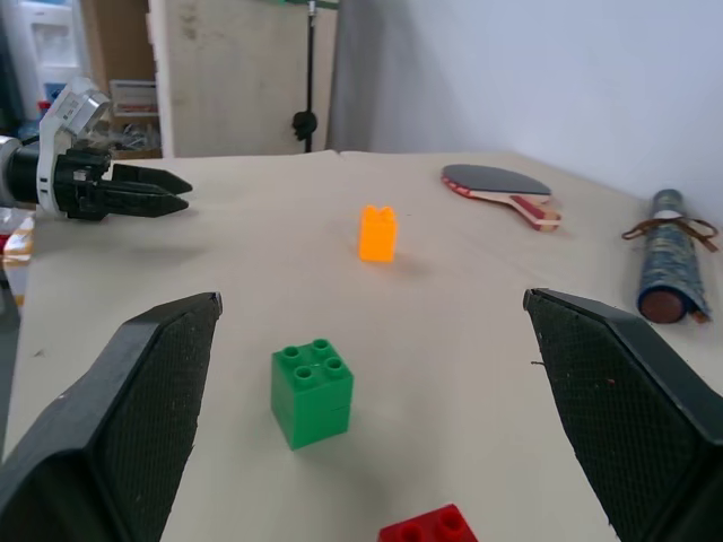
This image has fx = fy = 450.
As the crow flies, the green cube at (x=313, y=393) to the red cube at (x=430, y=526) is seventy-eight millimetres.
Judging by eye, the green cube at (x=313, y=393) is two hundred eight millimetres from the camera.
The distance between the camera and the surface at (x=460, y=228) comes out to five hundred three millimetres.
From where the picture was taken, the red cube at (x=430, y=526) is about one hundred fifty-two millimetres away.
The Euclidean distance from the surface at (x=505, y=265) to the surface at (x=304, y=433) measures two hundred eighty-four millimetres.
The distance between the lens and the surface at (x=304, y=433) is two hundred eighteen millimetres.
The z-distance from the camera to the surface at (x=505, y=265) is four hundred thirty-one millimetres.
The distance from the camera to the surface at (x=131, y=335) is seventy-one millimetres.
